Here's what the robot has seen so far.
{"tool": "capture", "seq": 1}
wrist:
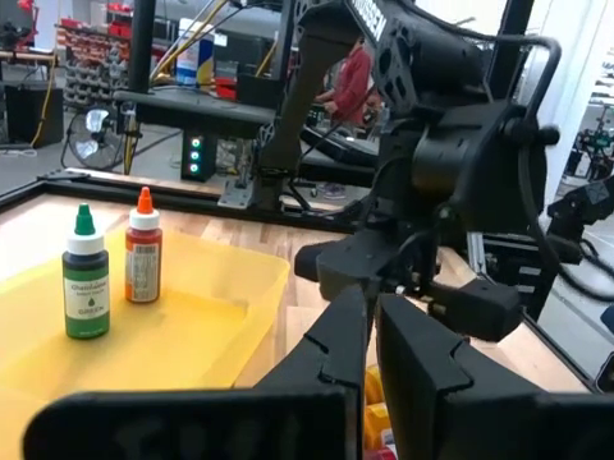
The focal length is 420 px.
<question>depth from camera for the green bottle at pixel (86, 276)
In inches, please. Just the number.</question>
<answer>13.3</answer>
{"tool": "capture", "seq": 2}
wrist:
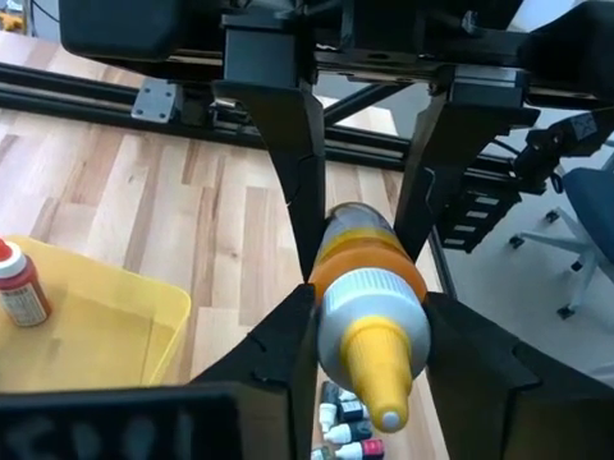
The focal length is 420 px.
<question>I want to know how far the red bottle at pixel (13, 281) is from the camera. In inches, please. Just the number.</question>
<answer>14.2</answer>
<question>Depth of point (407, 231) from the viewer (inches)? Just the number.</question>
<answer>5.6</answer>
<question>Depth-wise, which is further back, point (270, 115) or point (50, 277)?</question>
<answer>point (50, 277)</answer>
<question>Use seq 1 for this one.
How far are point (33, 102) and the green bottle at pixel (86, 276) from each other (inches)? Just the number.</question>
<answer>147.4</answer>
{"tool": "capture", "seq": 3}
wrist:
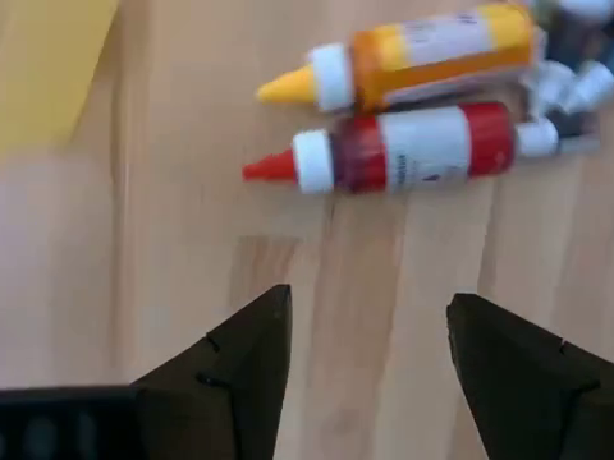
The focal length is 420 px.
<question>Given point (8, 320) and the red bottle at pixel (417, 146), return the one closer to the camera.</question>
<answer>red bottle at pixel (417, 146)</answer>
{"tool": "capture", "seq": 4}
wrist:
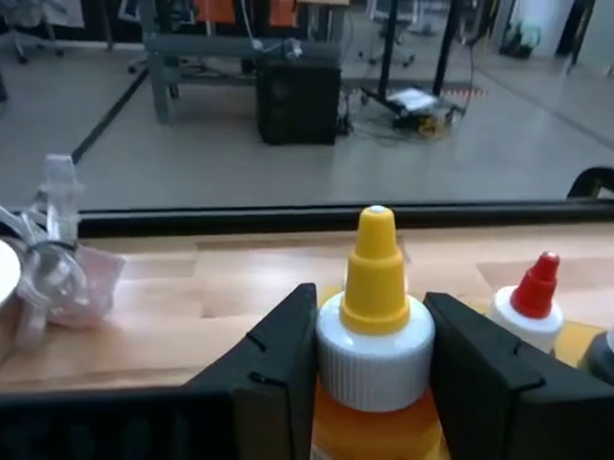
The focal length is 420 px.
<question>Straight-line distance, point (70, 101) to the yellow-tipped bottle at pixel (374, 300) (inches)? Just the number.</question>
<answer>142.7</answer>
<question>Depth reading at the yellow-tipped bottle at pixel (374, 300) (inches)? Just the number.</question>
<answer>3.2</answer>
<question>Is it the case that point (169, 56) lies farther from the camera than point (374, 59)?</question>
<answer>No</answer>
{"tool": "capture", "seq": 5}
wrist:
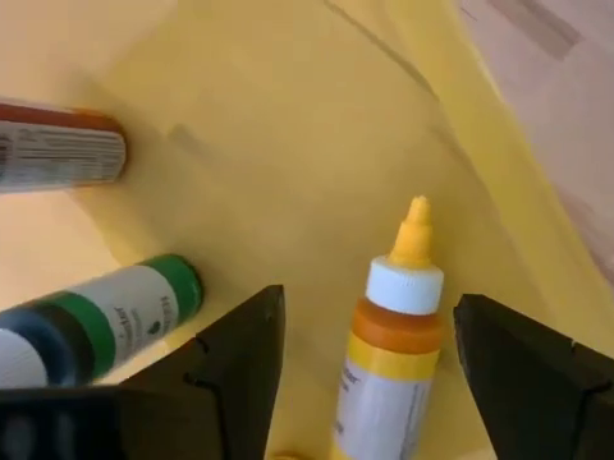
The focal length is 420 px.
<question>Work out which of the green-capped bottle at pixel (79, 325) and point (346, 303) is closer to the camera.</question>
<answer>green-capped bottle at pixel (79, 325)</answer>
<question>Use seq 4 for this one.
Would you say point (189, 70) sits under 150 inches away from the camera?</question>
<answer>Yes</answer>
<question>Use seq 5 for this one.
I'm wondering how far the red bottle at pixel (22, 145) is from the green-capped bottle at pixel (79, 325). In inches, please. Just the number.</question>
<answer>2.5</answer>
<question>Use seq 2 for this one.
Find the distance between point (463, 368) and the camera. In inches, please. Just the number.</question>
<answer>3.0</answer>
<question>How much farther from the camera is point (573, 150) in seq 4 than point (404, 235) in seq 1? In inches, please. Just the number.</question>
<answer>97.2</answer>
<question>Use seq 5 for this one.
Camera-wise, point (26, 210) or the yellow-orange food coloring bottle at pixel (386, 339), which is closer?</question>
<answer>yellow-orange food coloring bottle at pixel (386, 339)</answer>
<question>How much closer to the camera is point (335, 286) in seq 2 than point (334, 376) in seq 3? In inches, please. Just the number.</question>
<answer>4.7</answer>
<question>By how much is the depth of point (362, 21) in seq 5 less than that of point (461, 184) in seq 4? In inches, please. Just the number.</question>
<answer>82.7</answer>
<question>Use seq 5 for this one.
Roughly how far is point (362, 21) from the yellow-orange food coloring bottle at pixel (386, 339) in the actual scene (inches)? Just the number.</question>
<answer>4.8</answer>
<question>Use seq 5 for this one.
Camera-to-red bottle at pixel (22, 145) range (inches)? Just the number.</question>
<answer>5.7</answer>
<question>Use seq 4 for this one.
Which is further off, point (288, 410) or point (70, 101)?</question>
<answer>point (70, 101)</answer>
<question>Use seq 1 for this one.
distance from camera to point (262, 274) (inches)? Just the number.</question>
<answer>17.6</answer>
